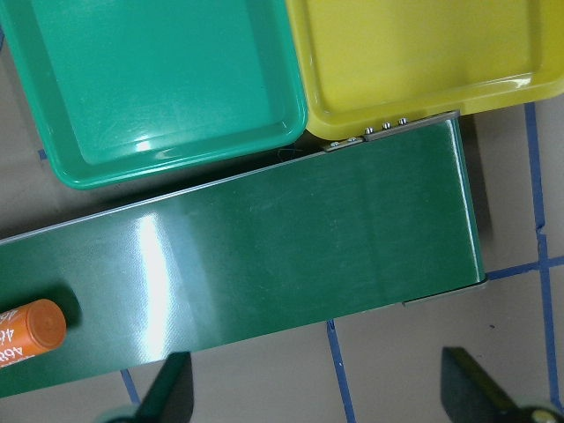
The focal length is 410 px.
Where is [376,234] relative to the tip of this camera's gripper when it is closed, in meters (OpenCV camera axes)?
(0.070, -0.037, 0.200)

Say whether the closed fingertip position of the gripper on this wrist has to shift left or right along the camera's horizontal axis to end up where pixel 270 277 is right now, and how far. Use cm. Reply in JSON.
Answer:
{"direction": "left", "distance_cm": 2.3}

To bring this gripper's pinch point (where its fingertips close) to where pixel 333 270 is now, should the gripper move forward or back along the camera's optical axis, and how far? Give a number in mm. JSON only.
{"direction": "forward", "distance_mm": 208}

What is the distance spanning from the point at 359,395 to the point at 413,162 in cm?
29.0

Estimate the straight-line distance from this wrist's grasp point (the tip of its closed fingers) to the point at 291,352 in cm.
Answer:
32.3

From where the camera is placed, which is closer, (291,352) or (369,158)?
(369,158)

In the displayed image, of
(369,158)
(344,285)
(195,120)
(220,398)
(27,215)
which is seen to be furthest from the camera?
(220,398)

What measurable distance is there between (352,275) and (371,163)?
0.10m

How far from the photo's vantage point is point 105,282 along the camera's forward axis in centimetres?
37.5

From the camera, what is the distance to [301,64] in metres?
0.37

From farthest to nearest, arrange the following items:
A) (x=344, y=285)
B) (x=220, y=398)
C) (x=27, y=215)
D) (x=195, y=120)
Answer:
(x=220, y=398) > (x=27, y=215) > (x=195, y=120) > (x=344, y=285)

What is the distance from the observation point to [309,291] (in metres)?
0.37

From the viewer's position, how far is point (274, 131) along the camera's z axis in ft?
1.27

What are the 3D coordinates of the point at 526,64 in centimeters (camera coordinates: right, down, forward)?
(23.0, -14.0, 38.7)

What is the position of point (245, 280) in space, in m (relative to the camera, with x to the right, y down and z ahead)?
(-0.035, 0.063, 0.372)

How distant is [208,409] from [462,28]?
49.1 cm

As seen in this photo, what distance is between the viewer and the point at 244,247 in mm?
365

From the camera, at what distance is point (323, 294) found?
373mm

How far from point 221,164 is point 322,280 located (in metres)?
0.15

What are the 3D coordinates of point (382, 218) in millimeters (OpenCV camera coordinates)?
(85, 6, 357)

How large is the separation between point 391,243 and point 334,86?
0.523 feet

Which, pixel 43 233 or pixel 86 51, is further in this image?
pixel 86 51

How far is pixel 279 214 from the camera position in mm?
357

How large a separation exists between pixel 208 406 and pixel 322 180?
316 mm

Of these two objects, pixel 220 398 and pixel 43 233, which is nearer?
pixel 43 233

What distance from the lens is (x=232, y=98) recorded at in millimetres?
395

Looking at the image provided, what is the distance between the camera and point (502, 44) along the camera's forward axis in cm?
38.4
